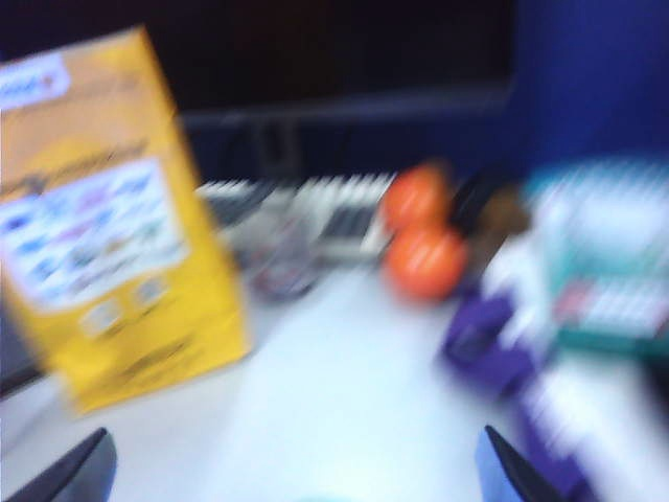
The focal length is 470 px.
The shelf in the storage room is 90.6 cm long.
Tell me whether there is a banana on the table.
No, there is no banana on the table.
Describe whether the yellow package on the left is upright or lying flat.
Standing upright, slightly tilted
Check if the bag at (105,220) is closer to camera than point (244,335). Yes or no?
yes
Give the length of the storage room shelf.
The storage room shelf is 90.6 cm long.
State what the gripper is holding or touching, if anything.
The gripper isn't holding anything; its fingers are apart and empty.
